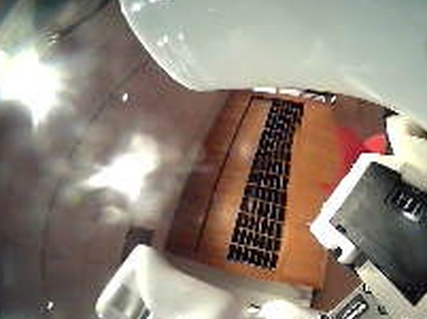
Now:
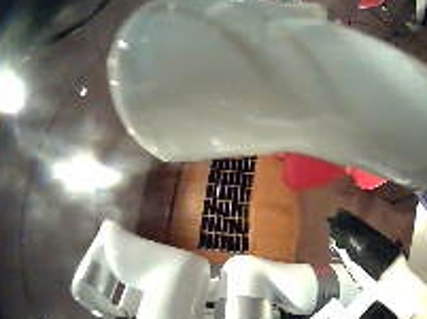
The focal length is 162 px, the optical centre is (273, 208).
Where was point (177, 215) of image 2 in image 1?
[209, 226]
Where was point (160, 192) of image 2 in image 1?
[195, 202]
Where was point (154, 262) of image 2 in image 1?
[189, 304]
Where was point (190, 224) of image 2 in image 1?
[221, 235]
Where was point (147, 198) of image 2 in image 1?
[182, 208]
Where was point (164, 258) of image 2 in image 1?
[202, 303]
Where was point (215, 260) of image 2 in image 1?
[242, 274]
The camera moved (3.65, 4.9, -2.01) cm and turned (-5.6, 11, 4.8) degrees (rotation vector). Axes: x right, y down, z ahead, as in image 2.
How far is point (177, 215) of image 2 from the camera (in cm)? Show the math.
In image 1: (209, 226)
Lens distortion: too large to triangulate
Estimated depth: about 247.7 cm
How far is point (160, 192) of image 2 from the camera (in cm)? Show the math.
In image 1: (195, 202)
Lens distortion: too large to triangulate
Estimated depth: about 244.1 cm
